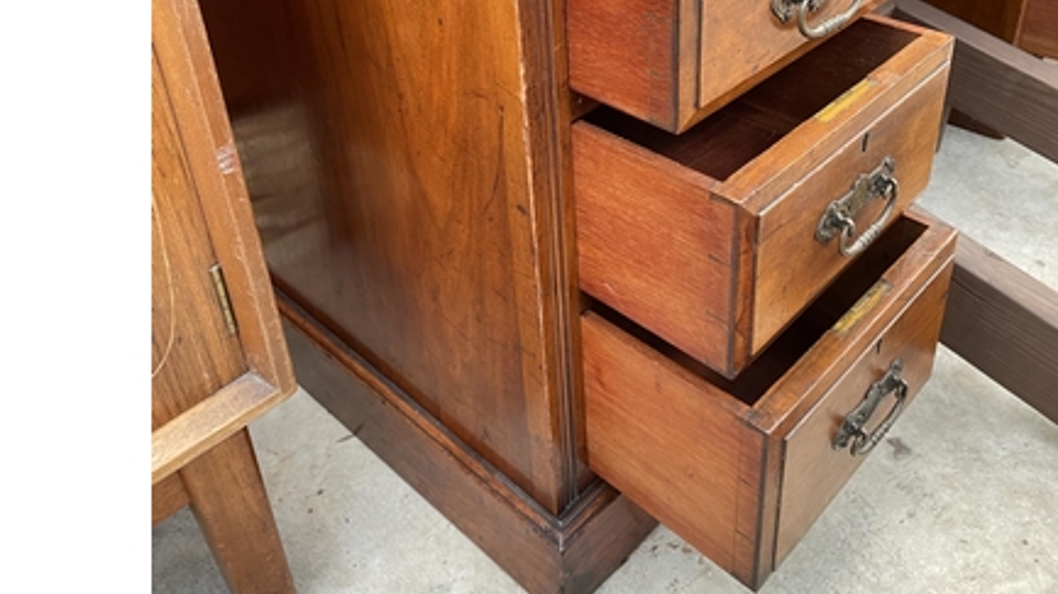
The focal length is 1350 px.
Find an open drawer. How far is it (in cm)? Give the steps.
Position in the image: (773, 409)
Opposite edges: (626, 492), (949, 282)
Span in the image = sqrt((949 - 626)^2 + (492 - 282)^2) = 385 px
True span ≈ 33.0 cm
Distance = focal length * true span / span in the image = 1350 * 33.0 / 385 = 115.7 cm
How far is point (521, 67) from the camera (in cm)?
102.1
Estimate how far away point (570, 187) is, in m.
1.10
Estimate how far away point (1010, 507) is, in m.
1.40
